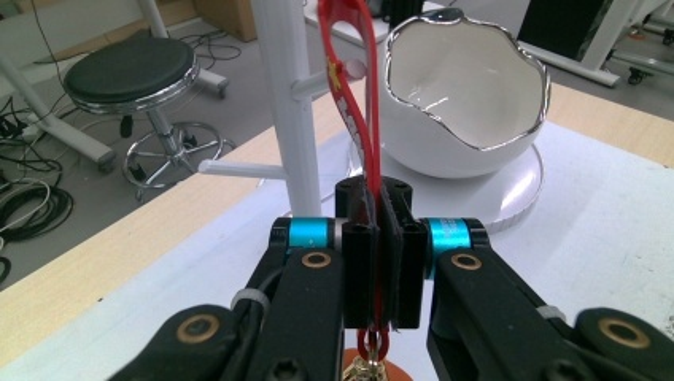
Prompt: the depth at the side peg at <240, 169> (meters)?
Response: The camera is 0.170 m from the side peg at <240, 169>.

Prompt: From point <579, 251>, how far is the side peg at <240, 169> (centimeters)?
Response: Somewhere around 24.4 cm.

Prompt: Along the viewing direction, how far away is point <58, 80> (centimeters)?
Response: Roughly 151.1 cm.

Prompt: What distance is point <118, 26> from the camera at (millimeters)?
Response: About 1466 mm from the camera.

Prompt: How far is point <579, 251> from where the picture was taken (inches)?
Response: I'd say 9.8 in.

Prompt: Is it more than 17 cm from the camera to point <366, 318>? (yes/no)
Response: no

